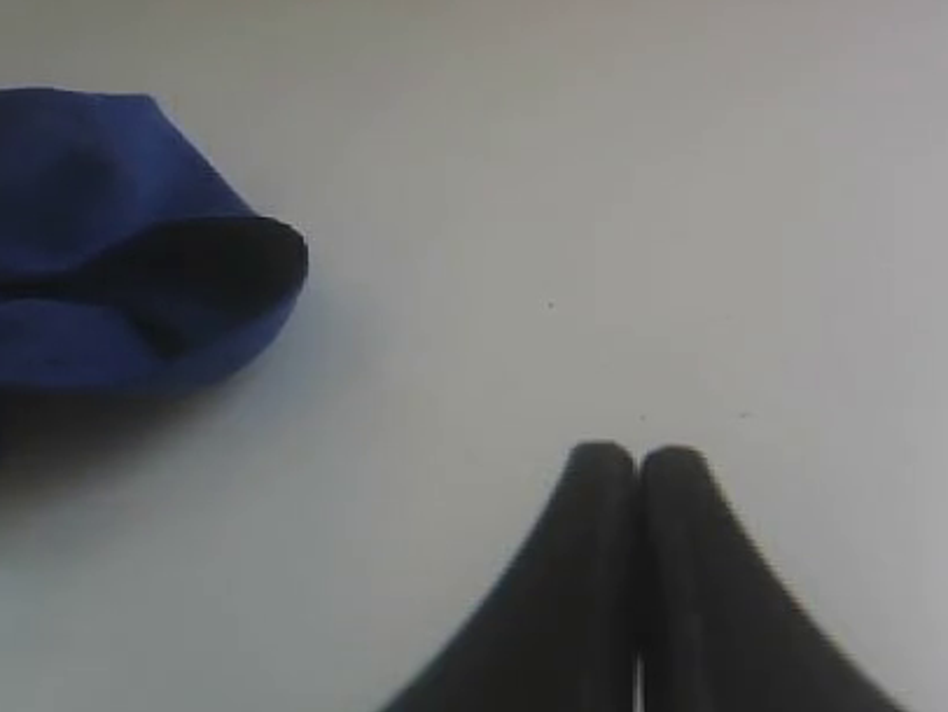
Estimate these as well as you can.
From the fingertips, how far forward (along the gripper axis) is the blue towel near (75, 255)? (Unit: centimetres) Answer: 25.8 cm
left or right of the gripper, the blue towel? Answer: left
